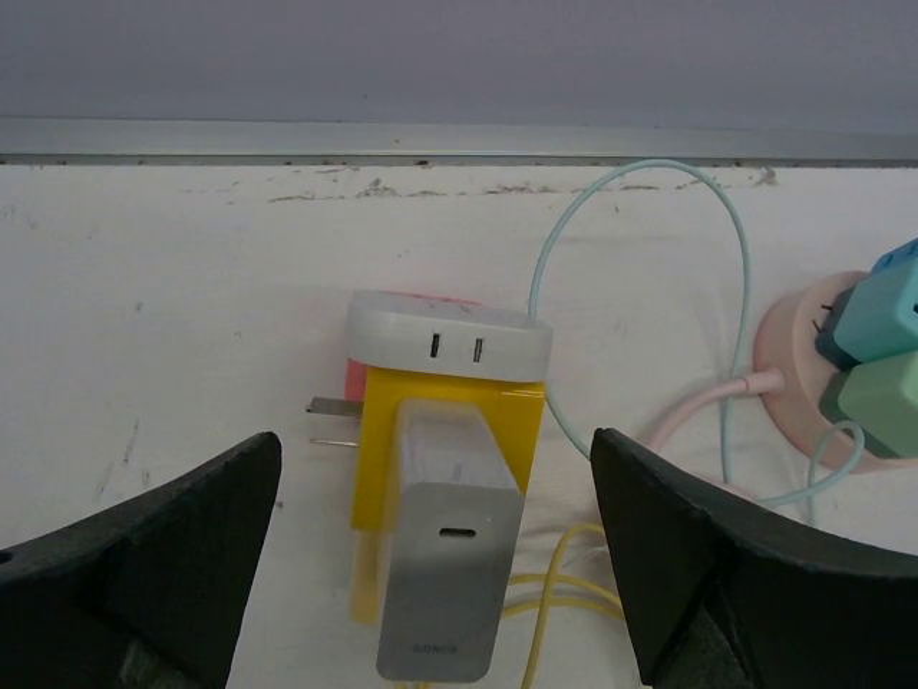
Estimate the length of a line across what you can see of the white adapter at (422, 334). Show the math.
Actual size ≈ 6.1 cm
Endpoints: (348, 326), (550, 349)
Size in pixels = √((550 - 348)² + (349 - 326)²) = 203 px
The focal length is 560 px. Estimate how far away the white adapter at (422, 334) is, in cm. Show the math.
Depth = focal length · actual size / size in pixels = 560 · 6.1 / 203 = 16.8 cm
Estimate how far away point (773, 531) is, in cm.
8.2
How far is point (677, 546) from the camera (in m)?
0.095
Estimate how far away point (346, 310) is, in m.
0.264
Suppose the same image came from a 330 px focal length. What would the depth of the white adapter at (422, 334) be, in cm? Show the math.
Depth = focal length · actual size / size in pixels = 330 · 6.1 / 203 = 9.9 cm
